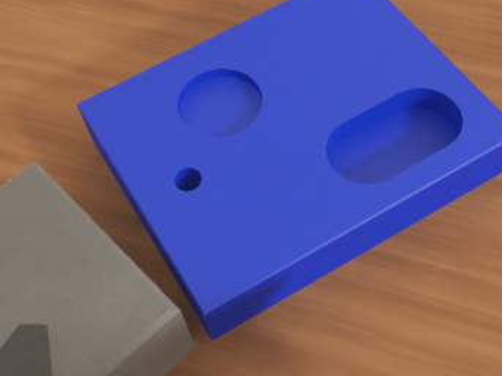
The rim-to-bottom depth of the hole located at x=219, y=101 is 3 mm.
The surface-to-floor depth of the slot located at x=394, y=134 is 9 mm.
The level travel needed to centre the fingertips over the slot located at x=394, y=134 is 81 mm.
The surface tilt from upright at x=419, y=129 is 90°.
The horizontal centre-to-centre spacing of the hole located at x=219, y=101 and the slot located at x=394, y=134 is 50 mm.
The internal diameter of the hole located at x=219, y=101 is 25 mm.
